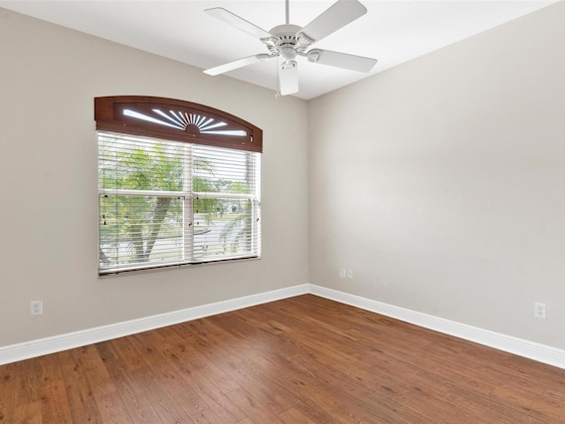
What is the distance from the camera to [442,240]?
307cm

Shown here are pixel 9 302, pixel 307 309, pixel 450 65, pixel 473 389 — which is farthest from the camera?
pixel 307 309

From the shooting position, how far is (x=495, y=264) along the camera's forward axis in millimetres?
2708

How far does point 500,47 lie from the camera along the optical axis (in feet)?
8.69

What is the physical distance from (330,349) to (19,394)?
2223 mm

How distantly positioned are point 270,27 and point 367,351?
2.90m

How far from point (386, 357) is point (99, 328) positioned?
8.35 ft

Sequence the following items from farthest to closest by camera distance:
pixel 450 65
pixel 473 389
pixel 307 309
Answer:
1. pixel 307 309
2. pixel 450 65
3. pixel 473 389

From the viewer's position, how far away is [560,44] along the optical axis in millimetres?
2352

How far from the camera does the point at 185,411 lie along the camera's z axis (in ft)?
6.11

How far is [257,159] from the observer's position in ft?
13.1

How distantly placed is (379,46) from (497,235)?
206 centimetres

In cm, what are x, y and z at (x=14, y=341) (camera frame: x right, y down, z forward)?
(-214, 104, 249)

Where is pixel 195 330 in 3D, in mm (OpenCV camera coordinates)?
(-866, 1184, 3093)

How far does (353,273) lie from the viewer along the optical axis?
12.9 feet

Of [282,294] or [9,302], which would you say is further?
[282,294]

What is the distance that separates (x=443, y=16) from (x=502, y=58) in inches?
25.7

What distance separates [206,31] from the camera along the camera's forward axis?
2736mm

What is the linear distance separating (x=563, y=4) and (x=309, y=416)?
11.3ft

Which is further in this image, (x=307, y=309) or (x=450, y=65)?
(x=307, y=309)

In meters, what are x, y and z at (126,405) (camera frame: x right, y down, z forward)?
(-0.96, 1.19, 1.92)

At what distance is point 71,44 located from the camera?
272 cm

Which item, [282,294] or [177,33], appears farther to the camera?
[282,294]
